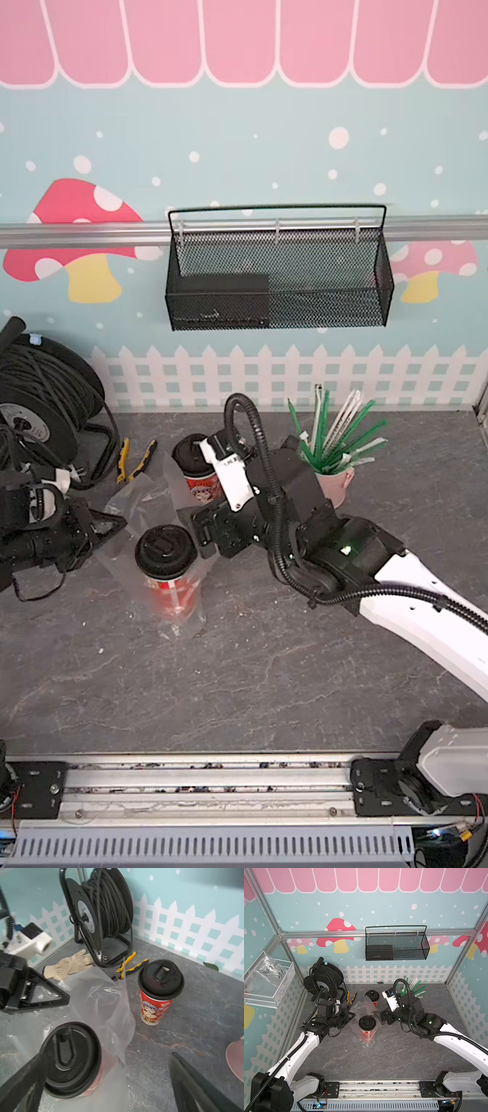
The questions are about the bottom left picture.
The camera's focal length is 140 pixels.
Operator: L/R offset to the carrier bag @ <101, 1003> from the tips?
(A) right 2.3 cm
(B) left 2.3 cm
Robot: (B) left 2.3 cm
Operator: Along the approach axis, how far is the carrier bag @ <101, 1003> ahead of the jaws?
(A) 17.0 cm
(B) 4.6 cm
(C) 8.8 cm
(D) 32.6 cm
Robot: (D) 32.6 cm
